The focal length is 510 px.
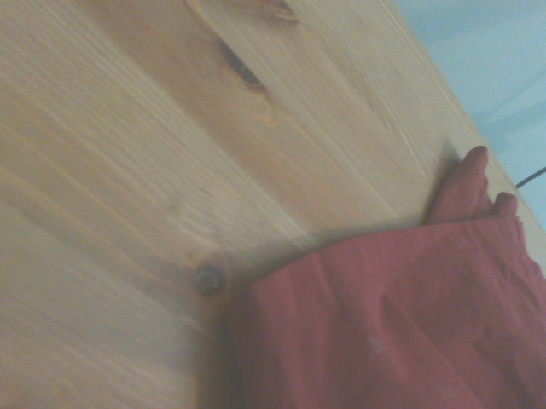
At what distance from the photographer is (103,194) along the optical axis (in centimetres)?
13.7

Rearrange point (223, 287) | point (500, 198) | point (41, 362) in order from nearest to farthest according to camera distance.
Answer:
1. point (41, 362)
2. point (223, 287)
3. point (500, 198)

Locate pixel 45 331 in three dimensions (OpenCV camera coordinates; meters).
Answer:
(-0.051, 0.027, 0.118)

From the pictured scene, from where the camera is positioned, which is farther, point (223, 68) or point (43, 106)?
point (223, 68)

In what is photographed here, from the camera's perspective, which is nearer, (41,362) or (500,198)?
(41,362)

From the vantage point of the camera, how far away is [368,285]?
0.657 feet

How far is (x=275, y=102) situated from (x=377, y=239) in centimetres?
7.3

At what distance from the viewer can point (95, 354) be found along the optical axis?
4.94 inches

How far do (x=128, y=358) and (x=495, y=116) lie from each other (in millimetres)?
699

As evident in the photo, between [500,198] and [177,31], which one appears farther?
[500,198]

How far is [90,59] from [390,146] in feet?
0.54

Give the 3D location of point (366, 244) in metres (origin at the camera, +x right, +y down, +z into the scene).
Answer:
(0.040, 0.014, 0.214)

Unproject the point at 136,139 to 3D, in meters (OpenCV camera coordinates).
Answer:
(-0.039, -0.021, 0.150)

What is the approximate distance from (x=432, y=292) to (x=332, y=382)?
3.39 inches

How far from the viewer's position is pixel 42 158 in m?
0.13

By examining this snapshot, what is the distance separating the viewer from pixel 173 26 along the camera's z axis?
0.563 feet

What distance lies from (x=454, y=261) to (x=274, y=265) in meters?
0.11

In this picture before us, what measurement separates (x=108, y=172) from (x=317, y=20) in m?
0.14

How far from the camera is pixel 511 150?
0.76 m

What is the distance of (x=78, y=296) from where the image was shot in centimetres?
12.6

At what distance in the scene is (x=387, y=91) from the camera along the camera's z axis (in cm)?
27.6

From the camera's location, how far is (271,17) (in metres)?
0.21

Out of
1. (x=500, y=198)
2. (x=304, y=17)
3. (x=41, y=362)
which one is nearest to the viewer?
(x=41, y=362)
